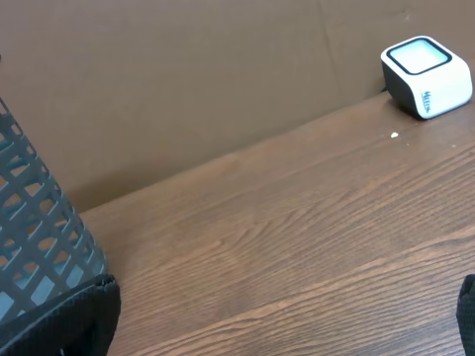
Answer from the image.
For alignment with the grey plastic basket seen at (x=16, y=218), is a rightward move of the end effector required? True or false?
False.
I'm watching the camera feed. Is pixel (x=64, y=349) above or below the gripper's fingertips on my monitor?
Below.
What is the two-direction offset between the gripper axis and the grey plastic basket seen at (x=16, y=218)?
21.7 cm left / 7.0 cm down.
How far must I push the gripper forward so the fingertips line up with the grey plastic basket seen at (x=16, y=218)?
About 14.6 cm.
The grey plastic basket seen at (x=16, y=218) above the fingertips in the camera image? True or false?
True.
